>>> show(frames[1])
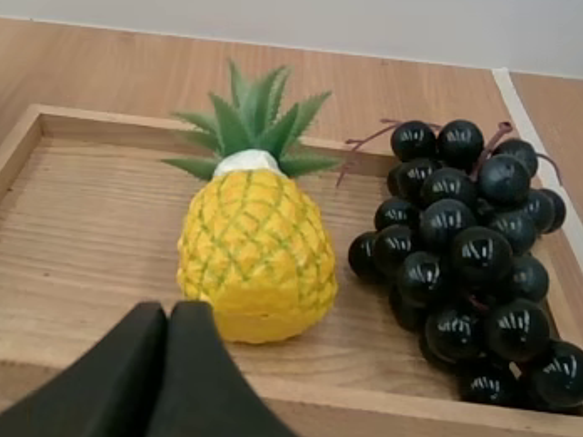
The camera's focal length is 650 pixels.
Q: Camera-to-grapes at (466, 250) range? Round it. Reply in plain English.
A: About 9 in from the camera.
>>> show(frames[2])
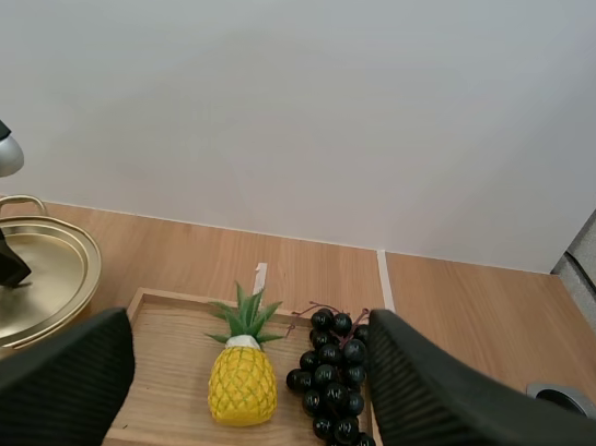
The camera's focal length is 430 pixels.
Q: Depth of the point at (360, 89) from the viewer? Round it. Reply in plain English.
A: It's about 18 in away.
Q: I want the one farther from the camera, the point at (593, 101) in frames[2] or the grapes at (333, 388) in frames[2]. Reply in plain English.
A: The more distant is the point at (593, 101) in frames[2].
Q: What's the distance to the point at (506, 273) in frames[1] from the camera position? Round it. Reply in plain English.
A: Its depth is about 9 in.
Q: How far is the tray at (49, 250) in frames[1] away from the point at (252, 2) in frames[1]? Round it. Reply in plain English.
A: I get 10 in.
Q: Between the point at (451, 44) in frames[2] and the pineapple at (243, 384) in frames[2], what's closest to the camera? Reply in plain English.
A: Closer: the pineapple at (243, 384) in frames[2]
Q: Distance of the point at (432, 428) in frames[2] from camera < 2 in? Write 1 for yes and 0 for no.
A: 0
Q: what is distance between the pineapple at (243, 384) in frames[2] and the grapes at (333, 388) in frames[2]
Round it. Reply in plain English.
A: About 3 in.
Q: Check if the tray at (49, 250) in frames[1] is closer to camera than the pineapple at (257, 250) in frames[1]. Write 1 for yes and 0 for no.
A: 0
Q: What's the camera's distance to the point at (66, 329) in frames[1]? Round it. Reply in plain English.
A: Around 10 in.
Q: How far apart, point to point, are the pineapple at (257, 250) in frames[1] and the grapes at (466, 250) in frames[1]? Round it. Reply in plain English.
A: The distance is about 3 in.
